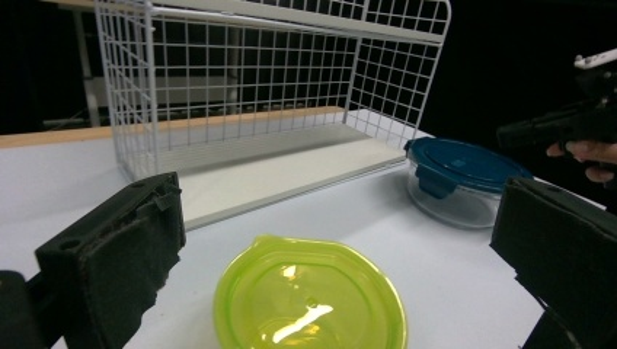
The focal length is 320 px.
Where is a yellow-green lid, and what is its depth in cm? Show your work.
Pixel: (309, 295)
Opposite edges: (216, 291), (396, 291)
Apparent size = 396 - 216 = 180 px
Actual size: about 10.3 cm
Depth = focal length * actual size / apparent size = 320 * 10.3 / 180 = 18.3 cm
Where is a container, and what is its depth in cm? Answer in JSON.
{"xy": [466, 178], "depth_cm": 34.4}
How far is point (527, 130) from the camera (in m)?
0.391
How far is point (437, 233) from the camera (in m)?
0.355
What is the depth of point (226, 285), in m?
0.173
